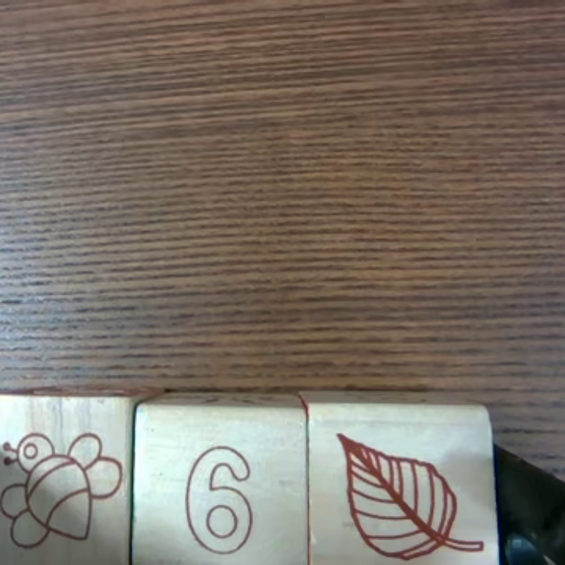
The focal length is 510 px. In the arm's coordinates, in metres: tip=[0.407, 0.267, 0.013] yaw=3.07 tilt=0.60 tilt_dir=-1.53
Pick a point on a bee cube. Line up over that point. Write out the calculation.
Bee cube: at (55, 440)
Going straight down, the gripper lands at: (218, 467)
Gap right in the picture ≈ -0.026 m
Gap up in the picture ≈ 0.006 m
Picture right, in the arm's axes = (cos(yaw), sin(yaw)) = (cos(3.07), sin(3.07)) = (-0.997, 0.072)
Picture up, in the arm's axes = (-sin(yaw), cos(yaw)) = (-0.072, -0.997)
Move = gap right * picture right + gap up * picture up = -0.026 * (-0.997, 0.072) + 0.006 * (-0.072, -0.997) = (0.025, -0.008) m
Goal = tip + move = (0.407, 0.267) + (0.025, -0.008) = (0.432, 0.259) m
Distance to move = sqrt(0.025^2 + (-0.008)^2) = 0.026 m
Lined up before the move (within 0.02 m)? 0.026 >= 0.02, so no
